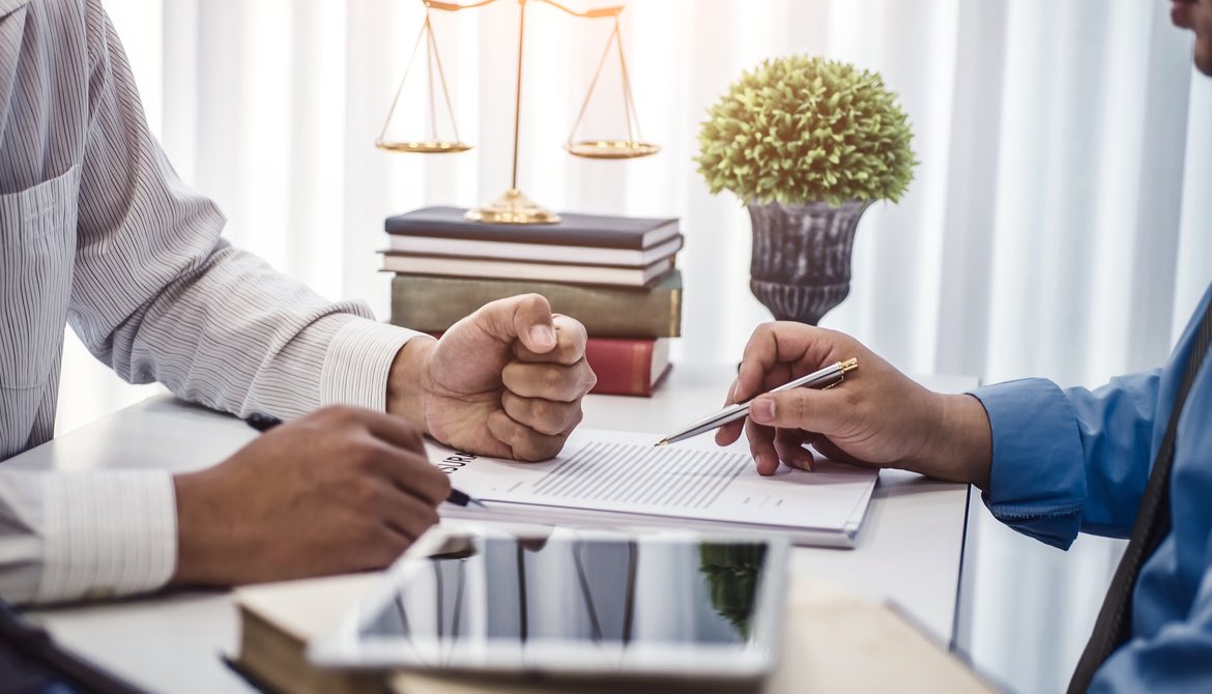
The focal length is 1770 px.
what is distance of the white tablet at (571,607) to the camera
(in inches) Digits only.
32
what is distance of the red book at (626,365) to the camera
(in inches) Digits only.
53
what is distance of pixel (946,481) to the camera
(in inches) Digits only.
44
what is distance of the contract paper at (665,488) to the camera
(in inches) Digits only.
41
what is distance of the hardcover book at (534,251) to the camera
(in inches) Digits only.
54
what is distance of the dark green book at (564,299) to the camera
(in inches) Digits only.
53
